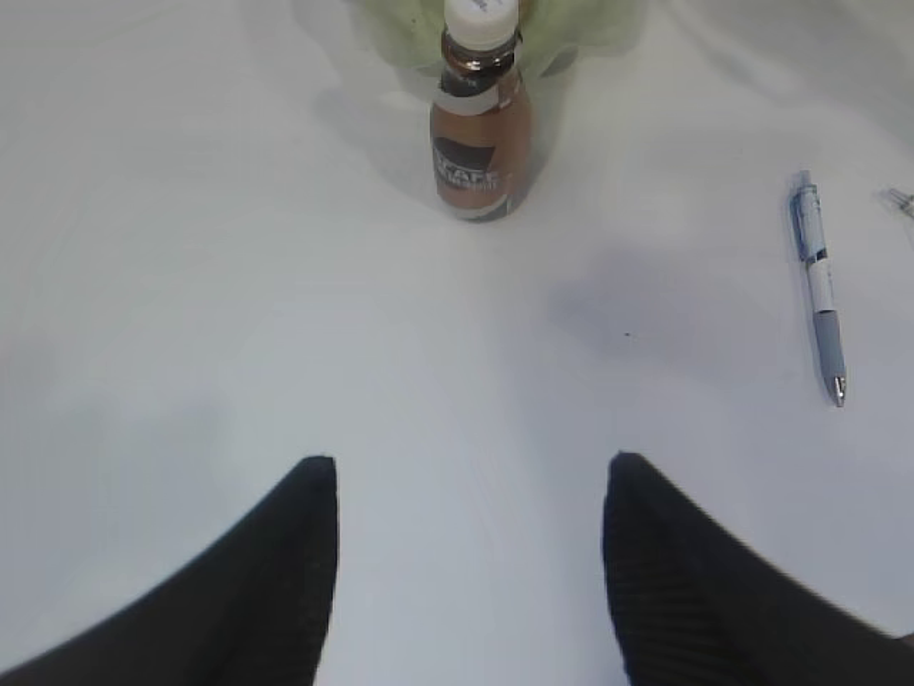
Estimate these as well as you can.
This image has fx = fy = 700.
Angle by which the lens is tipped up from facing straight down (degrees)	17°
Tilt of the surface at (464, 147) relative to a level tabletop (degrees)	81°
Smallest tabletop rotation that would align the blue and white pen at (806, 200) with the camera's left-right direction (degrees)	90°
